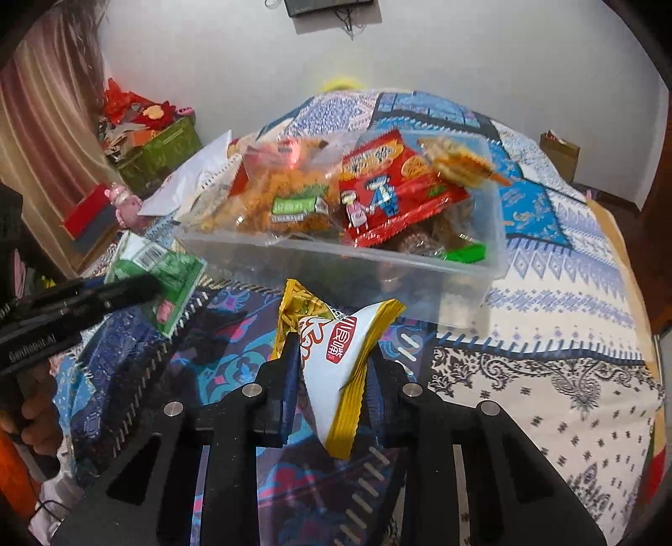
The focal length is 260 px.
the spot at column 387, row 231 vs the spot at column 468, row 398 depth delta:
1.5 inches
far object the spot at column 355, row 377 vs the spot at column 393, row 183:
the spot at column 393, row 183
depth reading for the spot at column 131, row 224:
31.3 inches
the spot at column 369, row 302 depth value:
7.1 inches
